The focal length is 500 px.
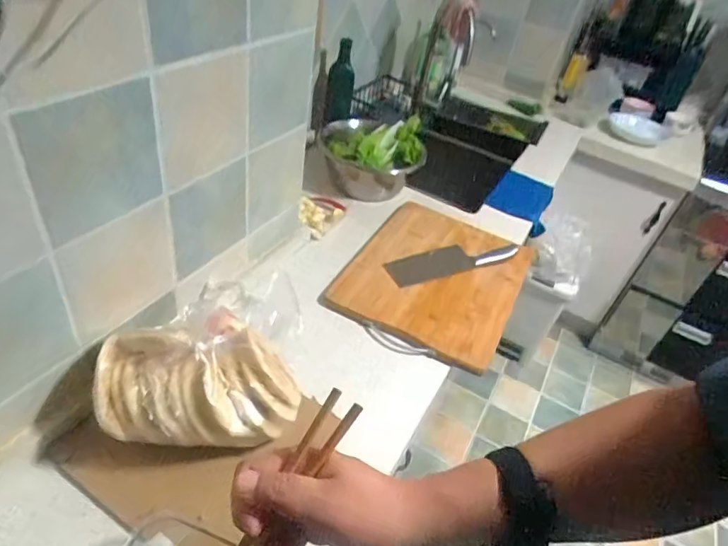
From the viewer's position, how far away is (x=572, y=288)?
5.450 feet

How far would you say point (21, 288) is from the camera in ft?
1.66

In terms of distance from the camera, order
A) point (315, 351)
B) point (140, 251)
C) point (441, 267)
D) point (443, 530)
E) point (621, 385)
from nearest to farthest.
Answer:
point (443, 530) → point (140, 251) → point (315, 351) → point (441, 267) → point (621, 385)

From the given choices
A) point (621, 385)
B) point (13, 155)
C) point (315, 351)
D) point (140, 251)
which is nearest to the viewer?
point (13, 155)

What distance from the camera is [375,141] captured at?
1217 mm

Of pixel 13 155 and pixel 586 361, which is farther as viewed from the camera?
pixel 586 361

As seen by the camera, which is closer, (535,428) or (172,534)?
(172,534)

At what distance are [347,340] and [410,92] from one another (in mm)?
1105

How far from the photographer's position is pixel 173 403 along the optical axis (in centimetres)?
57.3

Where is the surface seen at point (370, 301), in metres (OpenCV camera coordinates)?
(0.011, 0.051, 0.891)

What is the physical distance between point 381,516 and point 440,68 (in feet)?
5.07

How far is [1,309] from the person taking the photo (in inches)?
19.61

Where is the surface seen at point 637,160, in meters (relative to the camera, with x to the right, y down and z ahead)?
(0.890, -0.368, 1.647)

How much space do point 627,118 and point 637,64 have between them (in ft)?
0.74

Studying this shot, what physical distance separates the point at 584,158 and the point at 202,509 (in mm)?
1492

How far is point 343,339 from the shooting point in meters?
0.82

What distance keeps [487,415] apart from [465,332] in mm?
973

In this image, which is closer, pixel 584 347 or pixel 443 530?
pixel 443 530

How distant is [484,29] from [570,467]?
1548 mm

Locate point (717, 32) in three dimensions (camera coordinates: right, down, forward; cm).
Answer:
(123.3, -84.1, 176.4)

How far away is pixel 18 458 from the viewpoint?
1.869ft

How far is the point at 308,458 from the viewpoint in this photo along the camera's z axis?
1.157 ft

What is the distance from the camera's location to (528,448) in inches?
15.98
